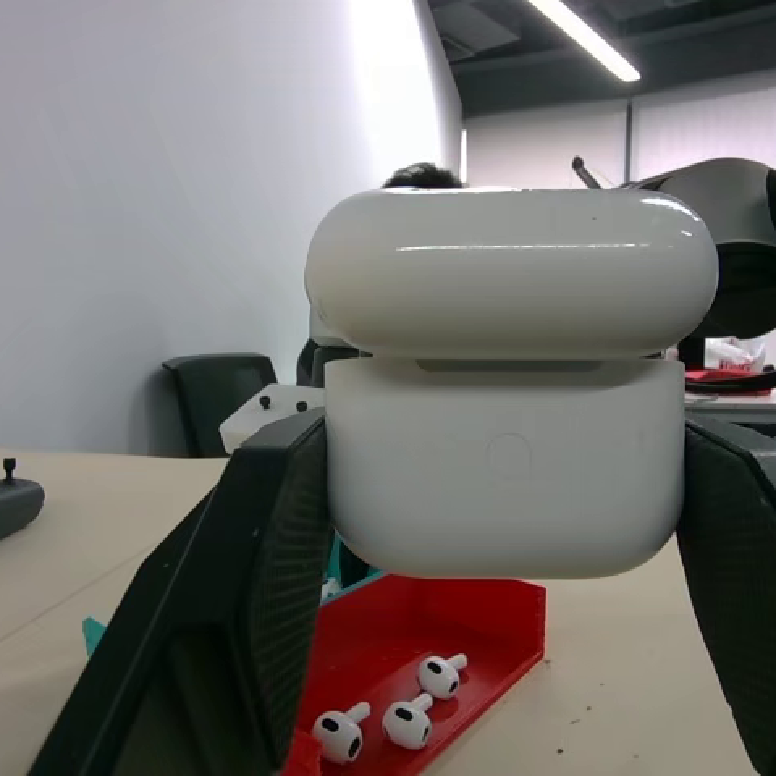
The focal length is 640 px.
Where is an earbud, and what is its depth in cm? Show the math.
Location: (337, 728)
Endpoints: (315, 724), (361, 735)
Size in pixels = √((361 − 315)² + (735 − 724)²) = 47 px
Real size ≈ 1.8 cm
Distance = focal length × real size / size in pixels = 640 × 1.8 / 47 = 24.5 cm
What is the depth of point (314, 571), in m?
0.08
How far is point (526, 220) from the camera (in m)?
0.08
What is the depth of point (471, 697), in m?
0.29
